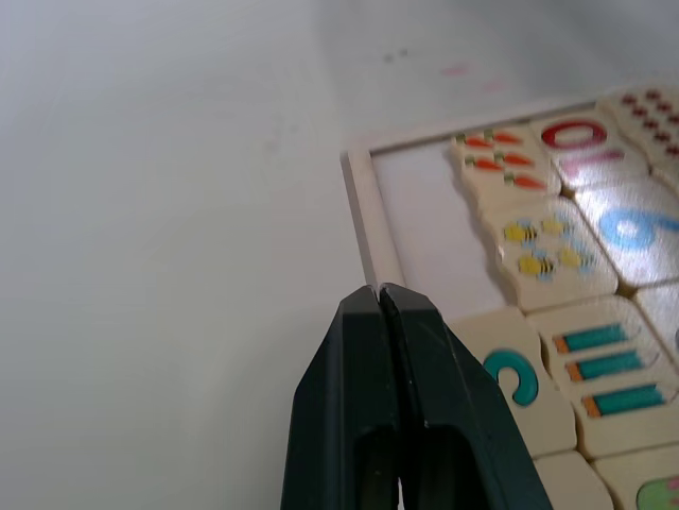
Not the pixel distance, the real one: how far is point (474, 225) from point (591, 254), in mm? Answer: 34 millimeters
How far away does point (489, 200) sit from the point where this was shot, in mm? Answer: 136 millimeters
Now determine: point (282, 186) or point (620, 235), which is farther from the camera? Answer: point (282, 186)
I want to know how far point (305, 206) is from the camera. [mm] Answer: 150 millimeters
What's the length of the vector from point (282, 186) to point (573, 351), in mm? Answer: 109 millimeters
